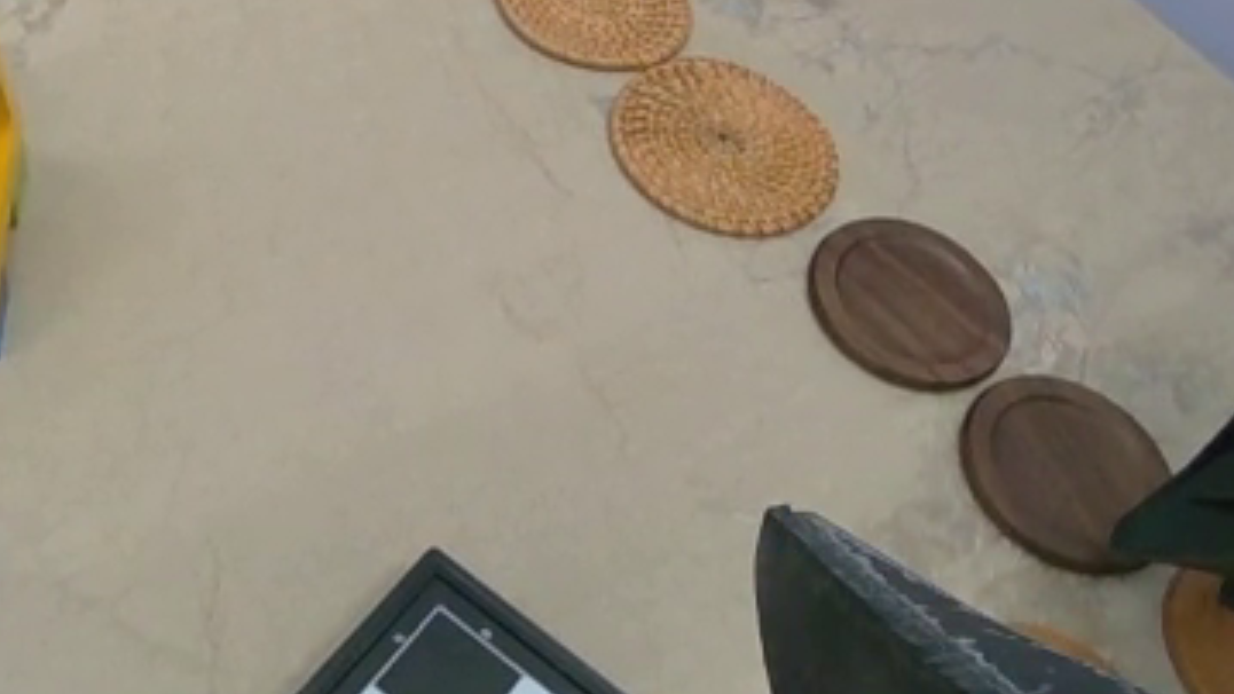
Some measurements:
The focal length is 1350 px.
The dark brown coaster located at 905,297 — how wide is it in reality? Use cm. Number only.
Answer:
9
